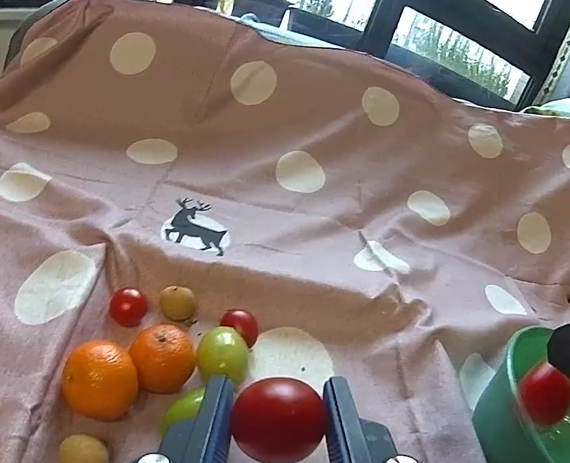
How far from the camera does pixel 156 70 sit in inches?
20.98

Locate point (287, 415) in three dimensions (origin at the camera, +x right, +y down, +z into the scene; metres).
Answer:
(0.001, 0.048, 0.099)

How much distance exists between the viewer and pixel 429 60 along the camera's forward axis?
4.121 ft

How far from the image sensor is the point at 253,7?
3.781ft

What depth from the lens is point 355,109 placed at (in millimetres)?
581

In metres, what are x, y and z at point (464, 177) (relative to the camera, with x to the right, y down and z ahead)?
(0.281, -0.092, 0.594)

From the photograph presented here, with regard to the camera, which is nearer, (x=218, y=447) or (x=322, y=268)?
(x=218, y=447)

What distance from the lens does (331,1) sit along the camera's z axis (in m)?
1.147

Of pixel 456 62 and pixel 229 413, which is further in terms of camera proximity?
pixel 456 62

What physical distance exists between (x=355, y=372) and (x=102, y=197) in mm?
296

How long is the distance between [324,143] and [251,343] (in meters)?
0.349

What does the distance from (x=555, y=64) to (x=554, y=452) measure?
1.273m

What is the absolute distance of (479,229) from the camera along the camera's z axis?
1.850 feet

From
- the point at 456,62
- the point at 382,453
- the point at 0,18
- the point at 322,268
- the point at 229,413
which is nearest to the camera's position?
the point at 382,453

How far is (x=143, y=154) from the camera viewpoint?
492mm

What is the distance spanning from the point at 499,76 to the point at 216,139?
126.4 cm

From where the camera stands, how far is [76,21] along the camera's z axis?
0.481 meters

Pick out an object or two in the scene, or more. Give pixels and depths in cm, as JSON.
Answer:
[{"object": "pink spotted cloth", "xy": [216, 173], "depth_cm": 48.5}, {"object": "red tomato", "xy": [279, 421], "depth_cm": 9.8}]
